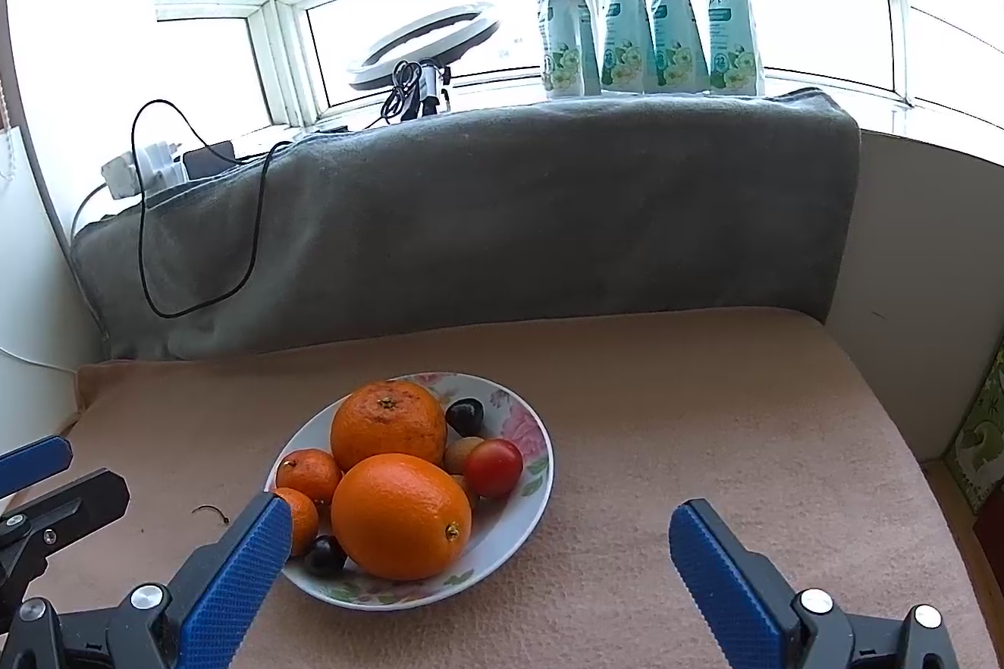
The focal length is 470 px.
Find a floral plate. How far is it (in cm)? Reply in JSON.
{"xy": [505, 524], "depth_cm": 23.6}
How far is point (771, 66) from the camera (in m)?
0.79
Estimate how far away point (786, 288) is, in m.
0.34
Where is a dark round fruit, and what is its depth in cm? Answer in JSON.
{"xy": [463, 414], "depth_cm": 29.1}
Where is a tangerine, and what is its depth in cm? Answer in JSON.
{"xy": [400, 517], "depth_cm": 19.8}
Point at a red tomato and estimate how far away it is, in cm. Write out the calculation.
Position in the image: (493, 466)
Opposite edges: (484, 496), (503, 439)
Apparent size = √((503 − 484)² + (496 − 439)²) = 60 px
Actual size ≈ 3.3 cm
Depth = focal length × actual size ÷ apparent size = 470 × 3.3 ÷ 60 = 25.9 cm
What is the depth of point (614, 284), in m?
0.36
